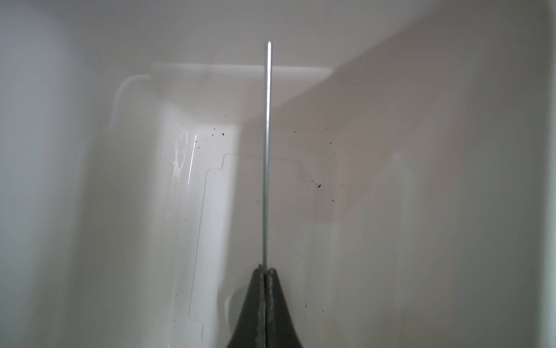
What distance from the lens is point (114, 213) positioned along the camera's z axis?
161 mm

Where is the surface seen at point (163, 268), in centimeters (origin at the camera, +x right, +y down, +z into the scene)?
(-12.0, 10.9, 22.7)

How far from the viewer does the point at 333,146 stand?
0.737 ft

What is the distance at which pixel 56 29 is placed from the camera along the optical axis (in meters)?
0.10

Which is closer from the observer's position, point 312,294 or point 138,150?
point 138,150

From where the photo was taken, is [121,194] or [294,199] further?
[294,199]

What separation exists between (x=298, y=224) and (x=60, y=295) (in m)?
0.20

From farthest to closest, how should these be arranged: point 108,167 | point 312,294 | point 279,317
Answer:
point 312,294 > point 108,167 > point 279,317

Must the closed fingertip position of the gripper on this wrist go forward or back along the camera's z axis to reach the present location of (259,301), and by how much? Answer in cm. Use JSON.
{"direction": "back", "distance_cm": 2.3}

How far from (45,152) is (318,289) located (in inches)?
9.94

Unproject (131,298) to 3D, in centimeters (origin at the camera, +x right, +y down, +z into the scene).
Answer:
(-12.9, 11.6, 18.5)

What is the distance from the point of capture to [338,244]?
217mm

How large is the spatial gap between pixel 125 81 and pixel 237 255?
0.636 feet

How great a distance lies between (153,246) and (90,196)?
86mm

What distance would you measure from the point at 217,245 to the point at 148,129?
0.467 ft

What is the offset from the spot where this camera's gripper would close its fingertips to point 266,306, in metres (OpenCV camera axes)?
(0.001, -0.005, -0.025)

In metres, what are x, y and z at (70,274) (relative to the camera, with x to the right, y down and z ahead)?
(-0.137, 0.070, 0.136)

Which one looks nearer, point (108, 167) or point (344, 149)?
point (108, 167)

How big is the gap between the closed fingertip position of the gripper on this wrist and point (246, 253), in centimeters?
14.4

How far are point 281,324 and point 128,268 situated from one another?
18.1cm

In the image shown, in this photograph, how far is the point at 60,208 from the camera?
0.13 m

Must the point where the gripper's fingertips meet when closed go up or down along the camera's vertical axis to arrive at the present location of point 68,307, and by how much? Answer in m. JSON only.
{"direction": "down", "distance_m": 0.041}

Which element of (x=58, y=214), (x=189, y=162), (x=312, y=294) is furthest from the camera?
(x=189, y=162)

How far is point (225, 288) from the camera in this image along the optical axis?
23.2 centimetres

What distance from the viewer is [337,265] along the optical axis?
0.709ft

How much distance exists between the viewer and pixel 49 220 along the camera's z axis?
0.12 meters

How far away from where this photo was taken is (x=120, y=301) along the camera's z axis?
17.3 cm
